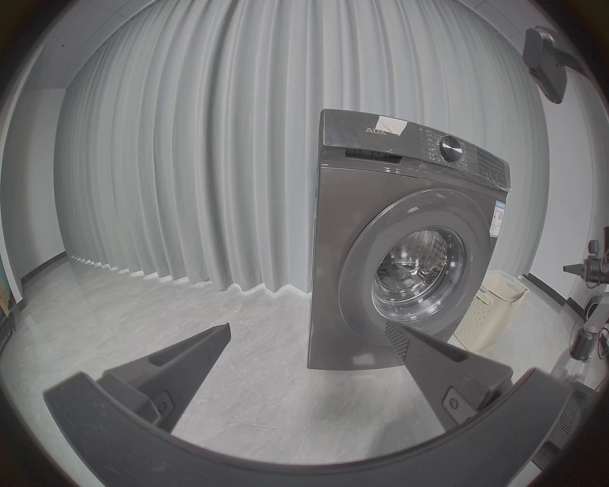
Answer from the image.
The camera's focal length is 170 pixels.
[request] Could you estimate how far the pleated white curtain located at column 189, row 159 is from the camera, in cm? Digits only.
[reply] 78.0
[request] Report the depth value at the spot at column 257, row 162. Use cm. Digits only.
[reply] 78.0
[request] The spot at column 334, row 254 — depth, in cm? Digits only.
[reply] 37.5
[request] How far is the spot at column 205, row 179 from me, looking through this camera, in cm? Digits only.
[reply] 77.6
